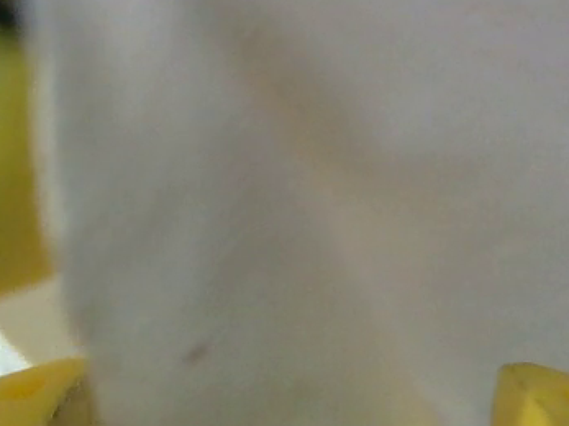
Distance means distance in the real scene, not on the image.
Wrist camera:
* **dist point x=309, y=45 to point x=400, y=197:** 4in
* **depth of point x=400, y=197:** 11in
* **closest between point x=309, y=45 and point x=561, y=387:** Point x=561, y=387
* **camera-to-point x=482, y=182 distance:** 11in
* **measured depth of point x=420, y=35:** 12in
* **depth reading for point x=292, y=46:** 12in
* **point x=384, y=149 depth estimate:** 11in
